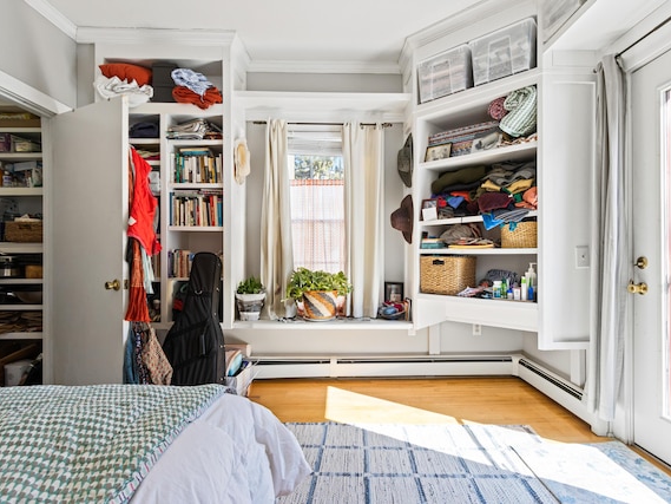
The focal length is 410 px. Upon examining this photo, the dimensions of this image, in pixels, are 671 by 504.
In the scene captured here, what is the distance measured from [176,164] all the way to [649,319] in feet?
10.3

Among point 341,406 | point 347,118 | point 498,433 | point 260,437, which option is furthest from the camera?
point 347,118

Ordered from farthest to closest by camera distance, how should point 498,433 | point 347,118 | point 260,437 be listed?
1. point 347,118
2. point 498,433
3. point 260,437

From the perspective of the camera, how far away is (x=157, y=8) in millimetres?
2647

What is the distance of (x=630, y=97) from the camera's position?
7.00 feet

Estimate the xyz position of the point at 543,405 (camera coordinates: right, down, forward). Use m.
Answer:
(1.42, 1.04, 2.73)

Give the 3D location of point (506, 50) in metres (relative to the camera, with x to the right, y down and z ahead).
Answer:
(1.07, -1.25, 2.51)

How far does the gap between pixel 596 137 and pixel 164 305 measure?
9.78 feet

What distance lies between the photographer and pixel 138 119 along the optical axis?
10.4ft

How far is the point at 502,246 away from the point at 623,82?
1099 mm

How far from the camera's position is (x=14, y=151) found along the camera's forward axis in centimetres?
302

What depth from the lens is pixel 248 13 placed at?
2679 mm

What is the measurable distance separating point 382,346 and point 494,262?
1.14 meters

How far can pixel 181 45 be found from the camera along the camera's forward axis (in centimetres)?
297

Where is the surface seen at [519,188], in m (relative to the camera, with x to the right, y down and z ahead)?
(1.14, -0.39, 2.48)

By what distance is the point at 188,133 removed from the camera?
3.03 meters

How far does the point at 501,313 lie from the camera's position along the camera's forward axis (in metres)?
2.67

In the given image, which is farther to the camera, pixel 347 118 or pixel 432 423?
pixel 347 118

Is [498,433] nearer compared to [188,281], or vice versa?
[498,433]

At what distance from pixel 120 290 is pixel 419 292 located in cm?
196

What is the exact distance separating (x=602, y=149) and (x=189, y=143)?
2.67m

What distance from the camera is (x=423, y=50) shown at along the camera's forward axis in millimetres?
2913
